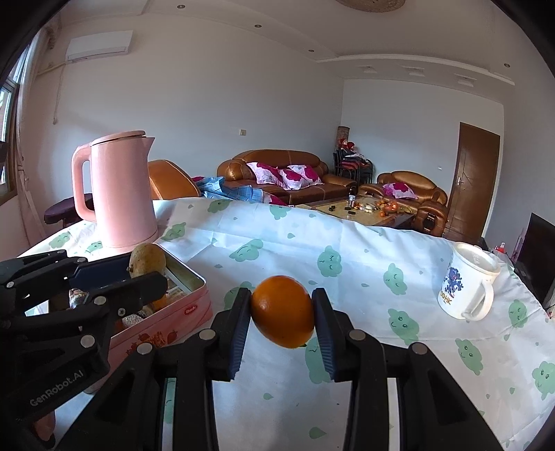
Input: What does the orange at (282, 312) measure across?
Output: 3.2 cm
Input: Tell me how far into the scene the orange at (282, 312) sits, measured from the camera.
Output: 10.0 cm
